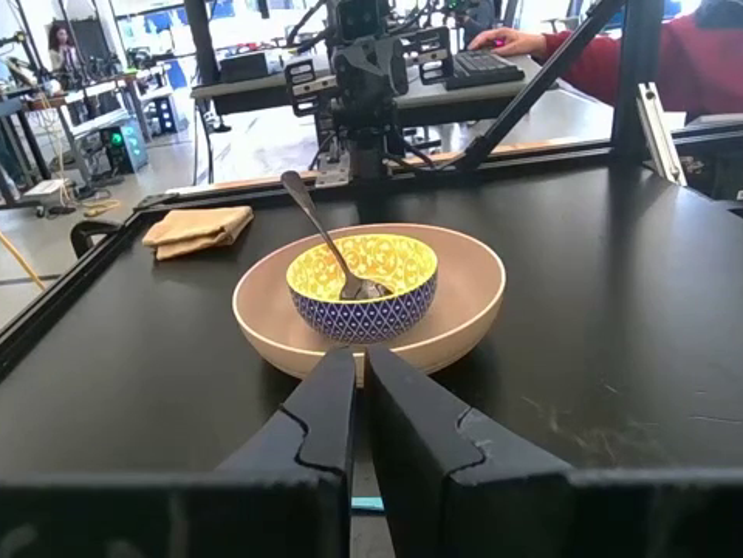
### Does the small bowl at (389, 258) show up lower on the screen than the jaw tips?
no

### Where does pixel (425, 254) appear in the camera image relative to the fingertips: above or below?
above

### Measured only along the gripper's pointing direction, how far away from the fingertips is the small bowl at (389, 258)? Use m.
0.327

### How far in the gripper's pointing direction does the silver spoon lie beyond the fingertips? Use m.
0.299

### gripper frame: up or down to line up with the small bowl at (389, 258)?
down

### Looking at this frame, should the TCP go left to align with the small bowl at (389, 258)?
no

